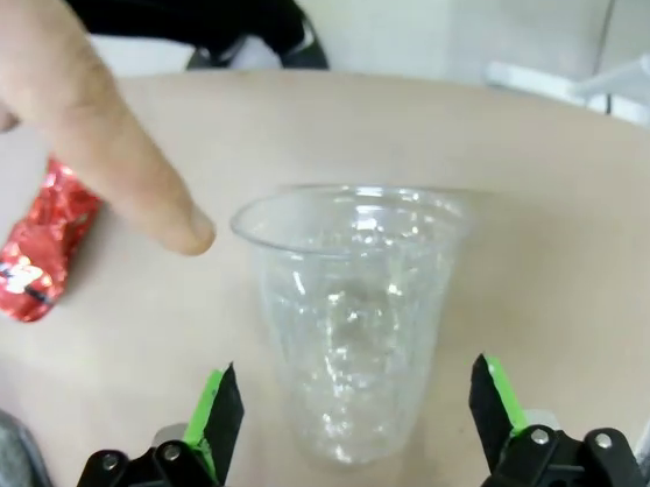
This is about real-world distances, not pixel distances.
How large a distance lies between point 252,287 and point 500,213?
13.1cm

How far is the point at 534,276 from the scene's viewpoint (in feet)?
0.642

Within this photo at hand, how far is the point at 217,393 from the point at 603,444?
0.108 meters

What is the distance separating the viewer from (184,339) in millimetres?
233

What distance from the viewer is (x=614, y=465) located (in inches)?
2.84

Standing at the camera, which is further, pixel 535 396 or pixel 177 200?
pixel 535 396

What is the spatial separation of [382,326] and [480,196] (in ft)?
0.260

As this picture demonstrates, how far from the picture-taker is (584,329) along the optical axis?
0.640ft

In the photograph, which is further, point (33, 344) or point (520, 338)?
point (33, 344)

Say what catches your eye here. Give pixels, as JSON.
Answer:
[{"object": "clear plastic cup", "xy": [351, 311]}]

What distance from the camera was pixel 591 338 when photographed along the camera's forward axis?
0.195 meters

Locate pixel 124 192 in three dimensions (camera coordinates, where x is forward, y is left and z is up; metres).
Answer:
(0.092, 0.047, 0.012)

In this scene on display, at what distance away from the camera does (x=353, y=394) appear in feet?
0.716

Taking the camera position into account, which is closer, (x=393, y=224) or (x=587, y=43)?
(x=393, y=224)

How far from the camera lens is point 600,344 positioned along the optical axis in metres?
0.194

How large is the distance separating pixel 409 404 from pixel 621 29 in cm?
122.4

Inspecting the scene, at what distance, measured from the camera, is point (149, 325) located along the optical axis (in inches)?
9.28

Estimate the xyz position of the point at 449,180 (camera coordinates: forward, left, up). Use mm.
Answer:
(195, -58, 30)
